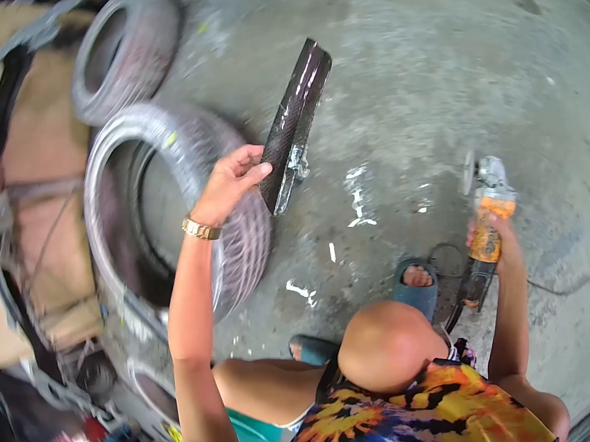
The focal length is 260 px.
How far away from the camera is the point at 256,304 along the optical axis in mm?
787

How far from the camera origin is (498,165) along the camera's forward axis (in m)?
0.304

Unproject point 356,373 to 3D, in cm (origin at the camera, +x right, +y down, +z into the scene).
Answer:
(7.3, 18.4, 26.2)

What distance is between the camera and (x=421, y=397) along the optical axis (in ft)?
0.717

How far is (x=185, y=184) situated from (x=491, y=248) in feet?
1.879

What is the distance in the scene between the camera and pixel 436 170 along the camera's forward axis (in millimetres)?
537

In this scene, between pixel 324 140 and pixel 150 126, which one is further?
pixel 324 140

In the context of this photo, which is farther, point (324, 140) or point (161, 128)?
point (324, 140)

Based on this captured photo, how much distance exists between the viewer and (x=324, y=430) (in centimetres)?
21.4

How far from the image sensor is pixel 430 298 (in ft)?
1.799

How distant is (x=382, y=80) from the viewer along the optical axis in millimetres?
523

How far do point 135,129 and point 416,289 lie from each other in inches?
31.26

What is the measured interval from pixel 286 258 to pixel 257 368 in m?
0.329

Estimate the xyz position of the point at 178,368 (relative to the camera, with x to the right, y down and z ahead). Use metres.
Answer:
(-0.172, 0.221, 0.303)

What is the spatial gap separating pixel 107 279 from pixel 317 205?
74.5cm

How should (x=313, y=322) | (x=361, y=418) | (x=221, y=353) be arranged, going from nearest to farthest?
(x=361, y=418) < (x=313, y=322) < (x=221, y=353)

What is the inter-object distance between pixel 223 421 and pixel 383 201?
21.90 inches

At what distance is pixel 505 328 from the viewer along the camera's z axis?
29.1 cm

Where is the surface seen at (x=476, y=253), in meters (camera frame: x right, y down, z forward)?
(0.299, 0.058, 0.342)

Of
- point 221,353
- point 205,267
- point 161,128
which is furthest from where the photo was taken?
point 221,353

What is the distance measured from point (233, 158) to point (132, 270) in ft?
2.652

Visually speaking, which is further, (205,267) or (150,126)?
(150,126)

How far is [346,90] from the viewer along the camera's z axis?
1.813 feet
